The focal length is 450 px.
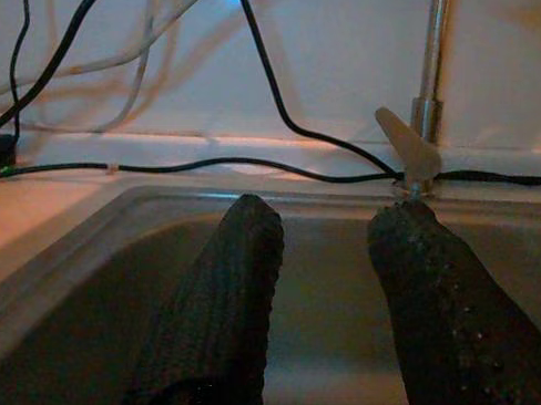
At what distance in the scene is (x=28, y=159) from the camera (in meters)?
0.45

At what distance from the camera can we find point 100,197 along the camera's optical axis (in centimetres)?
37.9

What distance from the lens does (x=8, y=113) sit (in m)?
0.39

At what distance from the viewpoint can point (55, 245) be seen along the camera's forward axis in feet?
0.95

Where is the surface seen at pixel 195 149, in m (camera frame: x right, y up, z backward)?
(-0.073, 0.052, -0.441)

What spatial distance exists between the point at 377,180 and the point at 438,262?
359mm

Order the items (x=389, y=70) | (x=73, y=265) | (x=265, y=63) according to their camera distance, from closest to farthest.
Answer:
1. (x=73, y=265)
2. (x=265, y=63)
3. (x=389, y=70)

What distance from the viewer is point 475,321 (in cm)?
6.2

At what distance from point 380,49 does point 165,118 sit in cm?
21.9

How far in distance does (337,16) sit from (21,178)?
0.33 m

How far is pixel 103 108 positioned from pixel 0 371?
0.992ft

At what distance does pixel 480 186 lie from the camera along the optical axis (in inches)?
16.41

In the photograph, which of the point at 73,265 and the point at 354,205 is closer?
the point at 73,265

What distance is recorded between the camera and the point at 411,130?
0.35 meters

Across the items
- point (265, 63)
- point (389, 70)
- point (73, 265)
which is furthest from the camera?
point (389, 70)

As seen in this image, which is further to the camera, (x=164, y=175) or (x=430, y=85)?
(x=164, y=175)

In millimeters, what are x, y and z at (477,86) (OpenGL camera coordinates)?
(201, 113, -411)

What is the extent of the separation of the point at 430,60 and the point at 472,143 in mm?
118

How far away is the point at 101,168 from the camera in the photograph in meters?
0.44

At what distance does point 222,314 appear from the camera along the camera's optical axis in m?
0.07

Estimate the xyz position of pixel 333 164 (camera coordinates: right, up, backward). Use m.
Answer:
(0.062, 0.037, -0.428)

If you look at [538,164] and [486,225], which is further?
[538,164]

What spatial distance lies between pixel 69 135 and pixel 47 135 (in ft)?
0.07
